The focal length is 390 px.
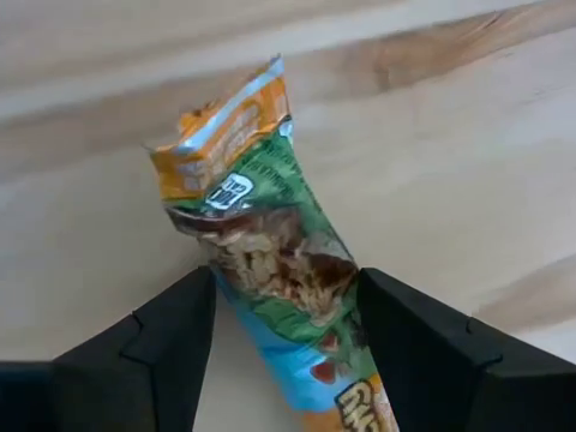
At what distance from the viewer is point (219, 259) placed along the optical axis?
0.088m

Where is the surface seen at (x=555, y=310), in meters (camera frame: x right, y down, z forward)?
(0.114, 0.040, 0.173)

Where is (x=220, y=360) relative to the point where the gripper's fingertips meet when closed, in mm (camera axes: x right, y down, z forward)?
(-23, 26, 11)

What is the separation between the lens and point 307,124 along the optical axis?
11.4 cm

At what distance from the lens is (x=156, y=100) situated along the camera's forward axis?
9.7 cm

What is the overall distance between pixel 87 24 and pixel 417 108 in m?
0.096

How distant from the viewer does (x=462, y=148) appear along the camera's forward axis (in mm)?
135

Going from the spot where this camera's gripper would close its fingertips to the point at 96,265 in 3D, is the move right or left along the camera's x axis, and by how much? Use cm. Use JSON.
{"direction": "left", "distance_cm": 5.3}

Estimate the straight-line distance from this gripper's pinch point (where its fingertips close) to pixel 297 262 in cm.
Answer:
1.8

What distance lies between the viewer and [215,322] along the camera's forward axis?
11.7cm

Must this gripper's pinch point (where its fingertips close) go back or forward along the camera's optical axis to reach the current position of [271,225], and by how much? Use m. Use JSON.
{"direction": "back", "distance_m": 0.020}

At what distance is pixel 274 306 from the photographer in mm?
93

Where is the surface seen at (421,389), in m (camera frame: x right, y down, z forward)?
(0.026, 0.034, 0.077)

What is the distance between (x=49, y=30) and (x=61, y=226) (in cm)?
4.7

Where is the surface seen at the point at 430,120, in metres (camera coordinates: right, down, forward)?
(0.045, -0.031, 0.128)

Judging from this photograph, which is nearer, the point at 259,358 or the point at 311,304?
the point at 311,304

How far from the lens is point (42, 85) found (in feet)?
0.286

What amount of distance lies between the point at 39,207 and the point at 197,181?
4.5 cm

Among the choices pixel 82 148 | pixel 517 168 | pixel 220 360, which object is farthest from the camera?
pixel 517 168

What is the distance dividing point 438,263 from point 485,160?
39mm

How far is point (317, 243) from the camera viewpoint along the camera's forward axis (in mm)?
96

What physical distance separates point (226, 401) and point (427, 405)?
0.240ft

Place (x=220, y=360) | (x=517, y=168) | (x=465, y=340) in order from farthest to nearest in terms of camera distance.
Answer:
(x=517, y=168), (x=220, y=360), (x=465, y=340)

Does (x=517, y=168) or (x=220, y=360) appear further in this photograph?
(x=517, y=168)

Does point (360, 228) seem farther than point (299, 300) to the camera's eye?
Yes

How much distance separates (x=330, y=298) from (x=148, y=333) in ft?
0.160

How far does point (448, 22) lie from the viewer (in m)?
0.122
